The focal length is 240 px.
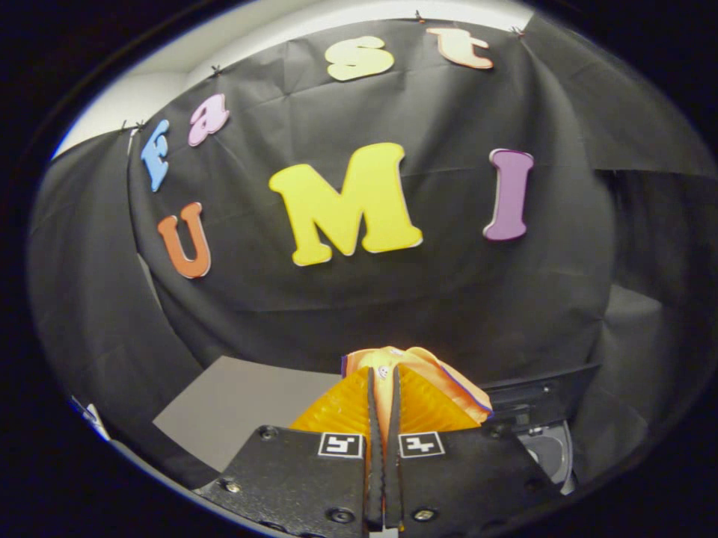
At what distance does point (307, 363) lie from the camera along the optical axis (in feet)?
2.72

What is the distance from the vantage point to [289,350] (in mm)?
826

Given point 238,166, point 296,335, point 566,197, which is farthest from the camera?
point 296,335

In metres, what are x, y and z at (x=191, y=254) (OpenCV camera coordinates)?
(-0.649, -0.067, 0.757)

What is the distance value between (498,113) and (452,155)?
0.21 metres

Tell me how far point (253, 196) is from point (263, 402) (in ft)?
1.98

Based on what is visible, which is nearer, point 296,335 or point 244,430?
point 244,430

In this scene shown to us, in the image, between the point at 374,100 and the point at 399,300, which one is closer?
the point at 374,100

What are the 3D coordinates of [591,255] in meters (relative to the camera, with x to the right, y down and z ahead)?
(0.661, -0.049, 0.440)

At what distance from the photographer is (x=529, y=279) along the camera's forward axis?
0.56m

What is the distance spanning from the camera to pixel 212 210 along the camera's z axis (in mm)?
673

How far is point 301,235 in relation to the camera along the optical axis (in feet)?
2.12

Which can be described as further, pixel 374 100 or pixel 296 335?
pixel 296 335

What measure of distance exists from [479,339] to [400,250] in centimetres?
41.6

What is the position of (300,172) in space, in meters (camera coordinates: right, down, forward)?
(-0.162, -0.292, 0.578)

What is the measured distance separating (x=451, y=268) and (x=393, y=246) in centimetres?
16.9

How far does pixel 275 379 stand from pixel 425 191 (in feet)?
1.91

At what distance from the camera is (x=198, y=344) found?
3.034 feet

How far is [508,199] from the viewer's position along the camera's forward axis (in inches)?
19.76

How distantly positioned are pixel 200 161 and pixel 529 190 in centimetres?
102.8

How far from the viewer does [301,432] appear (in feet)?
0.22

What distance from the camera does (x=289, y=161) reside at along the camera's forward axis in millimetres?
573

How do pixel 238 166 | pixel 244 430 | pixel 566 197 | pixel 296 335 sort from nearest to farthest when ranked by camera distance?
pixel 244 430 → pixel 566 197 → pixel 238 166 → pixel 296 335
